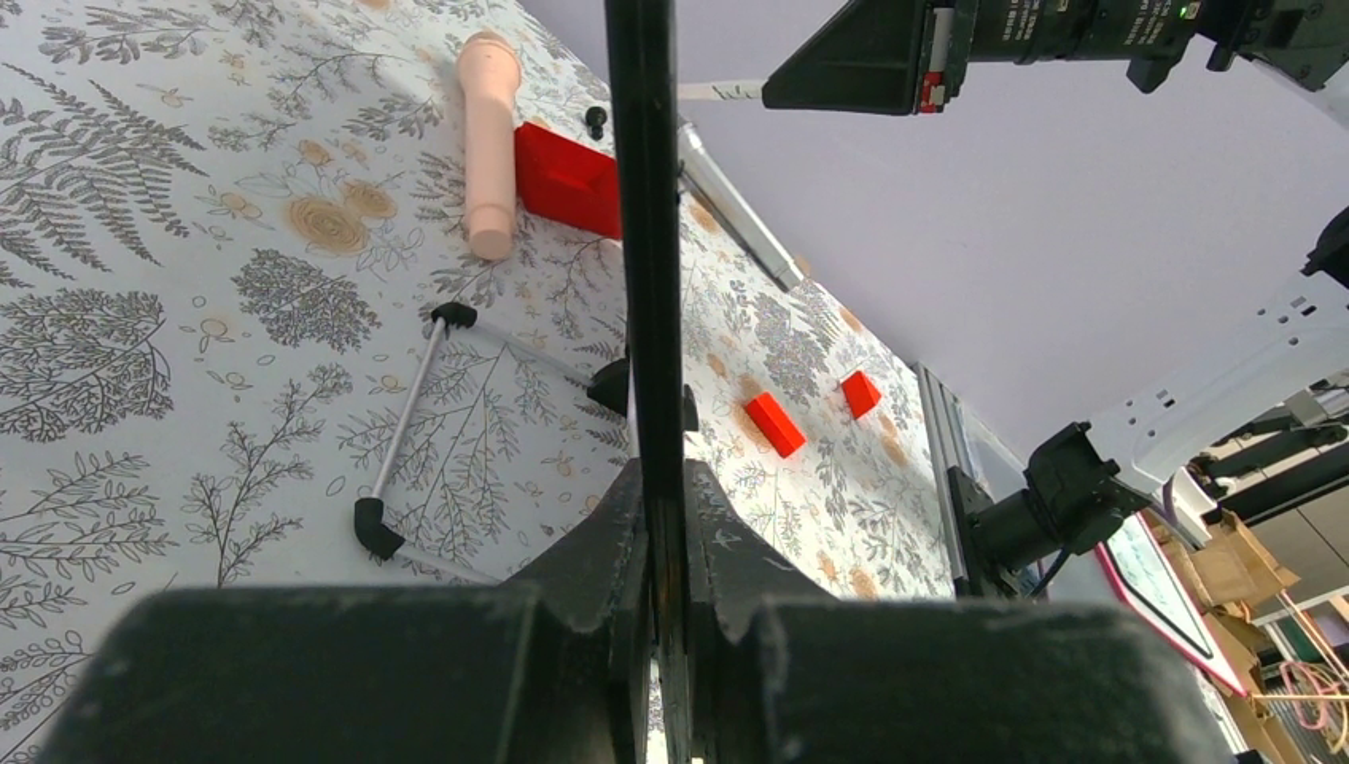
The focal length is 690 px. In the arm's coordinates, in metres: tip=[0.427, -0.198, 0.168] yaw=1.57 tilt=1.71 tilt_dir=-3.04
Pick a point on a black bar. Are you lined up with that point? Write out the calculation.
Black bar: at (648, 118)
Spot straight below the gripper: (388, 727)
Gap right in the image: about -0.054 m, ignoring height (the point only appears right of the landing spot because of the viewpoint)
Gap up in the image: about -0.037 m, ignoring height (the point only appears above the landing spot because of the viewpoint)
Image right, in the arm's axes = (cos(yaw), sin(yaw)) = (cos(1.57), sin(1.57)) = (0.001, 1.000)
Image up, in the arm's axes = (-sin(yaw), cos(yaw)) = (-1.000, 0.001)
Move = gap right * image right + gap up * image up = -0.054 * (0.001, 1.000) + (-0.037) * (-1.000, 0.001) = (0.037, -0.054) m
New position = tip + move = (0.427, -0.198) + (0.037, -0.054) = (0.464, -0.252) m
Length of the move = sqrt(0.037^2 + (-0.054)^2) = 0.065 m
Lined up (within 0.02 m)? 0.065 >= 0.02, so no
